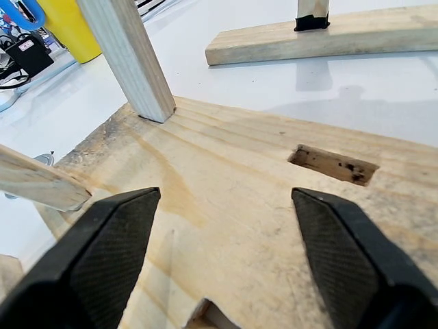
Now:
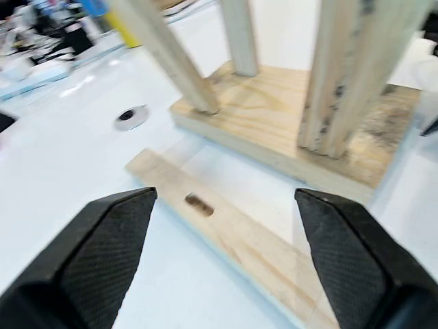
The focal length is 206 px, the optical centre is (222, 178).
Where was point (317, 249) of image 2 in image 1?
on the gripper
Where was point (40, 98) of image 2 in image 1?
out of view
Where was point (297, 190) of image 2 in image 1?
on the gripper
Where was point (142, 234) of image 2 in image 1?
on the gripper
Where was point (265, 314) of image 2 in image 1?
out of view
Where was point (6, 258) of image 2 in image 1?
out of view
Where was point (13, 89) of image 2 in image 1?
out of view
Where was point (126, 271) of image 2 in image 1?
on the gripper
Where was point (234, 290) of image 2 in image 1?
out of view
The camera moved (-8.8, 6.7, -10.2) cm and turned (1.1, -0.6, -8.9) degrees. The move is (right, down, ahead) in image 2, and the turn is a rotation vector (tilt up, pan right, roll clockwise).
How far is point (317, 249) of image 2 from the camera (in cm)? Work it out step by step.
Same point in image 1: it moves with the camera, so can't triangulate
Depth by eye ≈ 8.1 cm
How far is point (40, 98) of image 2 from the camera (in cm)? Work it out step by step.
Same point in image 1: out of view, so can't triangulate
Depth by eye ≈ 46.7 cm
